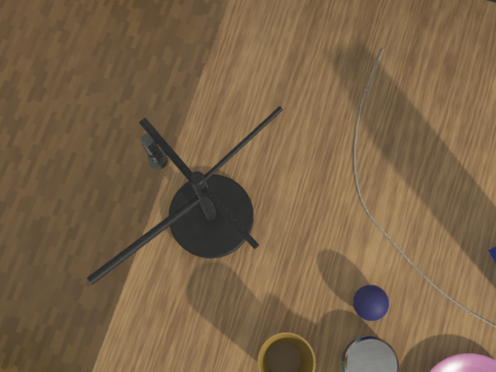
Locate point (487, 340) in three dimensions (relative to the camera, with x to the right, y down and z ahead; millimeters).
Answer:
(386, 249, 940)

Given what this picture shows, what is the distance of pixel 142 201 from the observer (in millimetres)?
1840

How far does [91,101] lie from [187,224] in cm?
108.7

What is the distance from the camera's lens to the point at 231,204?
3.223 feet

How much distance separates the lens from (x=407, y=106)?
1.036 metres

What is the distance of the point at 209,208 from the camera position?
0.884 metres

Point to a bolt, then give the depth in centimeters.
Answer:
(153,153), 87.9 centimeters

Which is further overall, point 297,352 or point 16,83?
point 16,83

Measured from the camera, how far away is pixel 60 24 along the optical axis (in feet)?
6.528

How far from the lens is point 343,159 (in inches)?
39.93

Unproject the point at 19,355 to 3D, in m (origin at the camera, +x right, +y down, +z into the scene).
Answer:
(-0.676, 0.502, 1.732)

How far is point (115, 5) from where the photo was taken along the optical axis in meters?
2.006

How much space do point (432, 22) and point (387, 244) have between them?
1.393ft

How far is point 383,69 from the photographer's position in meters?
1.054

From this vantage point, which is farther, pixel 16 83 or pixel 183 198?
pixel 16 83

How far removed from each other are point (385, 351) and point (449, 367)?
0.352ft

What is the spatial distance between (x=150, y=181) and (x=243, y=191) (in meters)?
0.918

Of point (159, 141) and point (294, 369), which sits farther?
point (294, 369)
